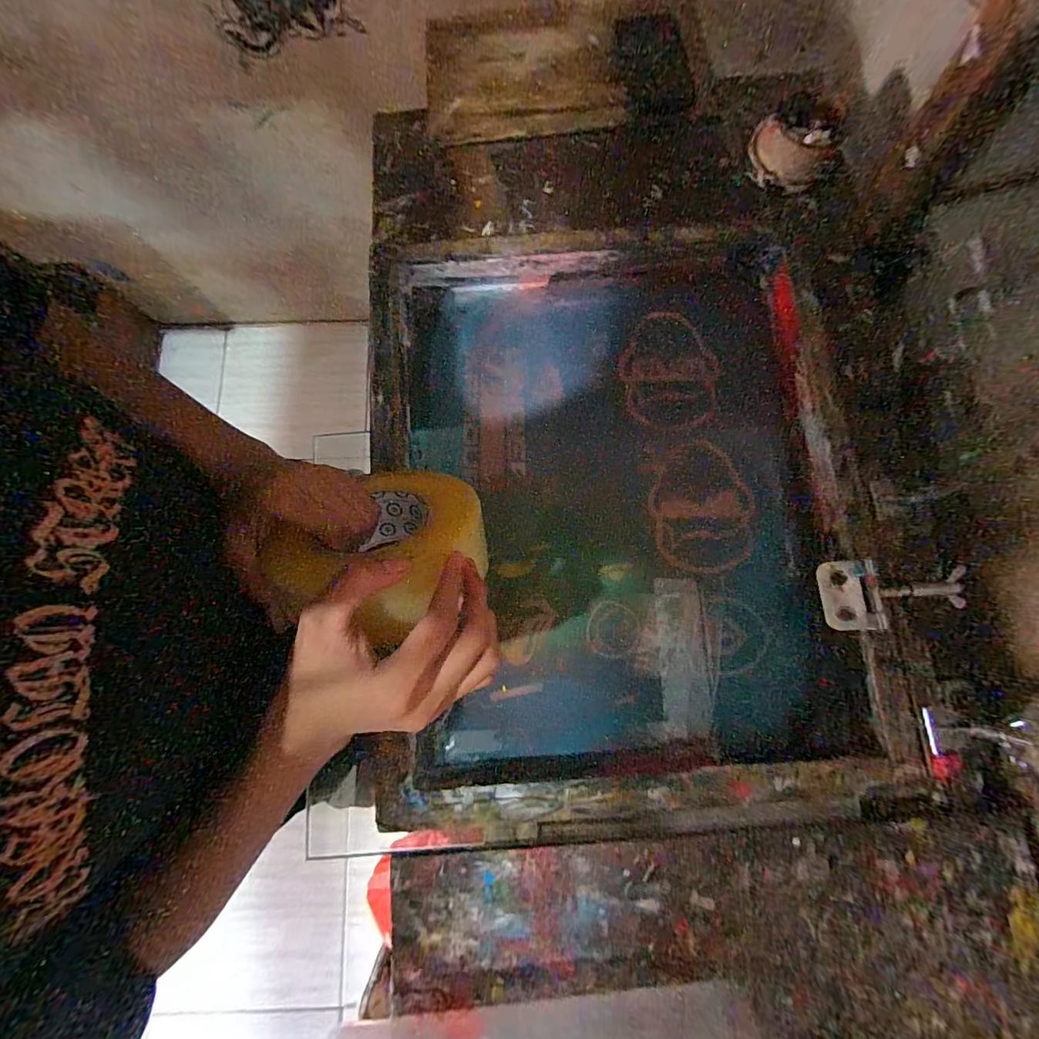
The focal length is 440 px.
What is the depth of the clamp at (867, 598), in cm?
38.9
